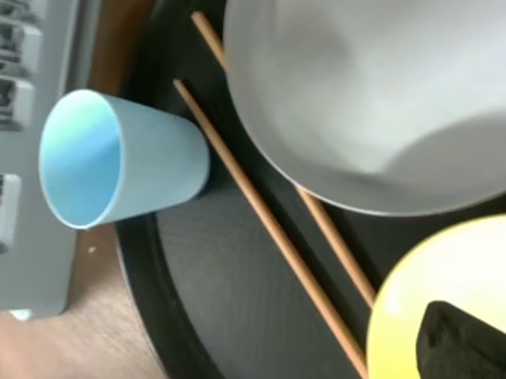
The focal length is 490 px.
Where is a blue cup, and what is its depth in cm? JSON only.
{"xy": [122, 161], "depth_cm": 24.6}
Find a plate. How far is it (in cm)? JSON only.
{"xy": [448, 11], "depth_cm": 22.1}
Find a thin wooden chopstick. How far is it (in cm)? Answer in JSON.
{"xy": [350, 265], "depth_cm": 24.6}
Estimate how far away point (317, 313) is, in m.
0.26
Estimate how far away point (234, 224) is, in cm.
30.4
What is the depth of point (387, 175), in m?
0.23
